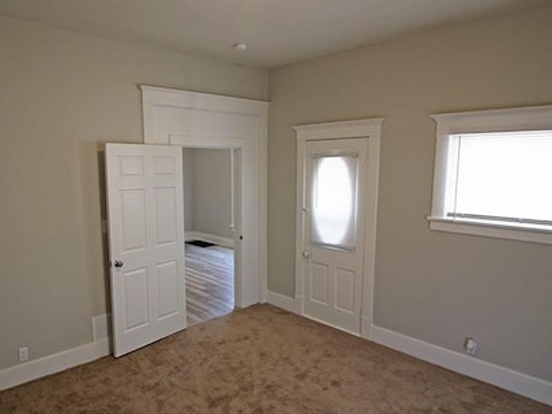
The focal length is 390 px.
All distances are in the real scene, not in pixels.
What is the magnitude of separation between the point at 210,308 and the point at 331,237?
176 centimetres

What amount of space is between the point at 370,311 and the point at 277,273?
1320 mm

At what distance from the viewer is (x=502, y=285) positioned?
3202mm

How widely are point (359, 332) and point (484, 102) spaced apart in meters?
2.41

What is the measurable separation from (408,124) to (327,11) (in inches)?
49.8

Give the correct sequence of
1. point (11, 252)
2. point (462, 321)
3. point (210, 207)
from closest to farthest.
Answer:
point (11, 252) < point (462, 321) < point (210, 207)

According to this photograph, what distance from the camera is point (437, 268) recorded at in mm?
3548

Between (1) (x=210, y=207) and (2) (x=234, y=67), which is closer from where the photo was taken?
(2) (x=234, y=67)

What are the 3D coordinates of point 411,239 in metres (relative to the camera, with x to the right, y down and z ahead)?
(1.23, 0.31, 3.69)

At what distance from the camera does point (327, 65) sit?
4.19 m

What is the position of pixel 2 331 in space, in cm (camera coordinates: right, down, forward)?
(-219, 99, 287)

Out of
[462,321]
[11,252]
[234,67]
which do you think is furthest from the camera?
[234,67]

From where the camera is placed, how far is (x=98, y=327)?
3.44 m

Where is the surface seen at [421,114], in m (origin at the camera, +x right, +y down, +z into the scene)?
(1.25, -0.80, 3.56)

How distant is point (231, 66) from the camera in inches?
173

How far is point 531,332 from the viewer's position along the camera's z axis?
3099 millimetres

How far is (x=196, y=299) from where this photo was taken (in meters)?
5.08

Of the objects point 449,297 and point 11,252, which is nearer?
point 11,252

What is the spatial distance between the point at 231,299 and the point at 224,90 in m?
2.64

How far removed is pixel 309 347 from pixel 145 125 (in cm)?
268

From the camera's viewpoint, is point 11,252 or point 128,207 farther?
point 128,207

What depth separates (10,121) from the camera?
2.83 metres

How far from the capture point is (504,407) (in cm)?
296
